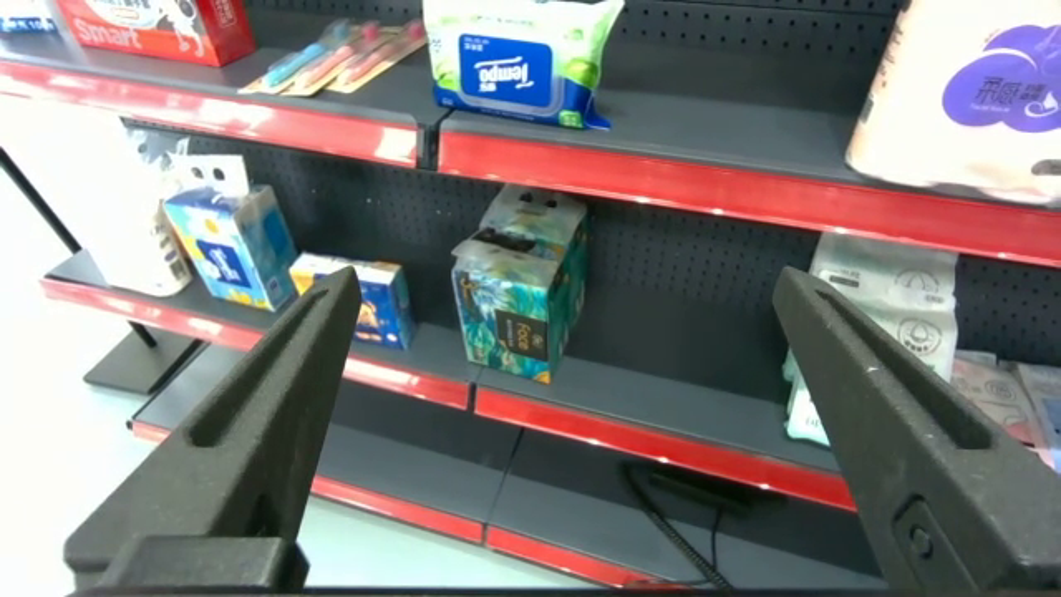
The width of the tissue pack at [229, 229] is 14.8 cm.
